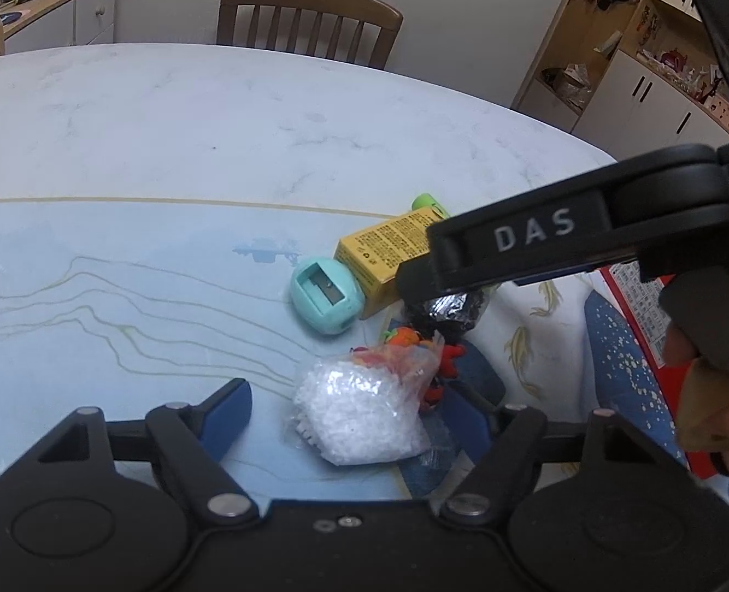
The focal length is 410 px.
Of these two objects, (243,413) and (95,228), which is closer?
(243,413)

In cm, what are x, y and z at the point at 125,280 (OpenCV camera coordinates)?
(-12.0, -0.8, 18.0)

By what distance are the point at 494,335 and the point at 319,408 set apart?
12.7cm

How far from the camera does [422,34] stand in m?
1.02

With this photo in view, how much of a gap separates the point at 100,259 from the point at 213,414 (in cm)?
12.9

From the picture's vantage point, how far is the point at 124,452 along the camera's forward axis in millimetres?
81

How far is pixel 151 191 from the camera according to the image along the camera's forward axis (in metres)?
0.22

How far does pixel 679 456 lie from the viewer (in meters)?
0.21

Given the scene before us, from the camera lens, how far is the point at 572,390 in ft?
0.72

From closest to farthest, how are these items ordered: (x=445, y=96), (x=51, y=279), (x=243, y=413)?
1. (x=243, y=413)
2. (x=51, y=279)
3. (x=445, y=96)

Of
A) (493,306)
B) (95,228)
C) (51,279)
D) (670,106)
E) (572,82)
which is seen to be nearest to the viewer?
(51,279)

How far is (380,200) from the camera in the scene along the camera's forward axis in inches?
11.05

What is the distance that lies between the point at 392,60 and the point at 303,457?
47.61 inches

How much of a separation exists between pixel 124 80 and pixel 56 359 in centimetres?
30.7

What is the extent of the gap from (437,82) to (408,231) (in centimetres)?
116.7

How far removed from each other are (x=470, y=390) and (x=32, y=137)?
1.145 feet

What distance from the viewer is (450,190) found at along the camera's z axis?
0.32 metres

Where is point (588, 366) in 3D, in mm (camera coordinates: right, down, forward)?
(149, 47, 239)

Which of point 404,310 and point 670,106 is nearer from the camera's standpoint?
point 404,310

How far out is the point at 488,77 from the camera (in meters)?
1.17

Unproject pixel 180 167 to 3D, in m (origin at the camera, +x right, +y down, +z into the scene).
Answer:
(-0.124, -0.087, 0.245)

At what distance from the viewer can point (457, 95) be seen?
495mm

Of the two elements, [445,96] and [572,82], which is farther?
[572,82]
